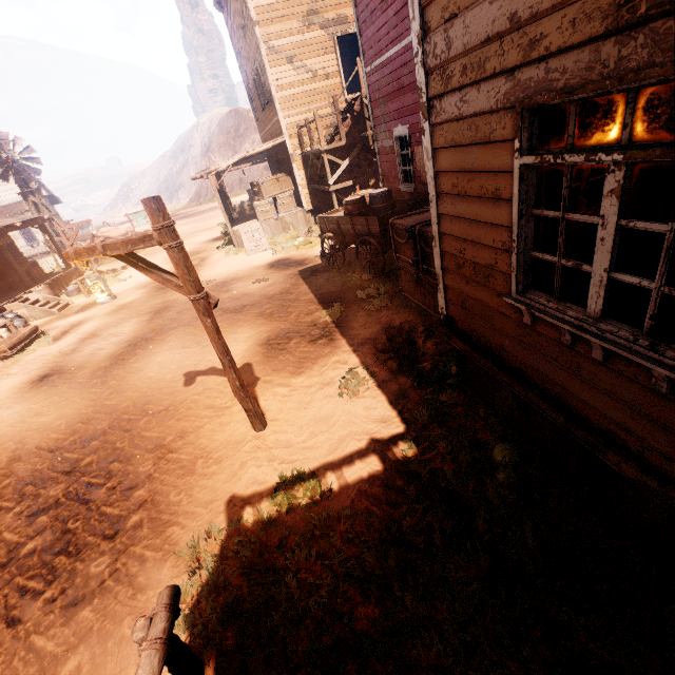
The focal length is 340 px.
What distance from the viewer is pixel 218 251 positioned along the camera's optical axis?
17.8 m

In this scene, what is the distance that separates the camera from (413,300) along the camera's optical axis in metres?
7.33

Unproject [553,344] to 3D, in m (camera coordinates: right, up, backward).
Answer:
(1.80, -0.06, -2.81)

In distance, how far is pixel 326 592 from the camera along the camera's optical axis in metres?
3.07

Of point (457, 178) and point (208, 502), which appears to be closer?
point (457, 178)

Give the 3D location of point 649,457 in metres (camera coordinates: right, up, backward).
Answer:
(2.14, -0.82, -2.32)

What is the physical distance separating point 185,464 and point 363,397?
2.80 meters

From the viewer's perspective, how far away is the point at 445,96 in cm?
302

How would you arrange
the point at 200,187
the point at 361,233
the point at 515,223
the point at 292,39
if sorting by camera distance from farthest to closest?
the point at 200,187 > the point at 292,39 > the point at 361,233 > the point at 515,223

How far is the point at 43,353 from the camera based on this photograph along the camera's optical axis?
10516 millimetres

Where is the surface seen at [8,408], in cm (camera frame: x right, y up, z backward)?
(-762, -165, -783)

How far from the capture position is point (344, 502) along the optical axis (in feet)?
12.5

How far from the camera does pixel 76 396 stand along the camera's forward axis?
24.9 ft

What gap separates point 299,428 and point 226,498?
130 cm

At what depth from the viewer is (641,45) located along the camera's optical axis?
1.60 metres

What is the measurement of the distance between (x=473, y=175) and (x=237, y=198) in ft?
161

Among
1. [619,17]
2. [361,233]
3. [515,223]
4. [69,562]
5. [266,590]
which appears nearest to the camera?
[619,17]

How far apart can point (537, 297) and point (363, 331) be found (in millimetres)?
4307

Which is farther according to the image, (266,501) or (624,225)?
(266,501)

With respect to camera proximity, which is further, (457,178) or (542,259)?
(457,178)

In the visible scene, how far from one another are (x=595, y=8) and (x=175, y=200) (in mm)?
77339

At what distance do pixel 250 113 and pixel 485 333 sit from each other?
69738 millimetres

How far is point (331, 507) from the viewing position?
11.9 ft
